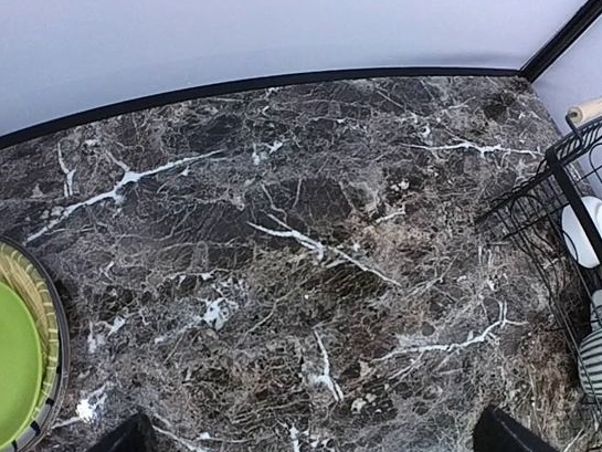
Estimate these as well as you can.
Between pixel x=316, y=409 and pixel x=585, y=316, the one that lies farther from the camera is pixel x=585, y=316.
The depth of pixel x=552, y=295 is 43.7 cm.
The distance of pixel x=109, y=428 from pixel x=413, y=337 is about 30.5 cm.
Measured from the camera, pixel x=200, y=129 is 40.2 cm away.
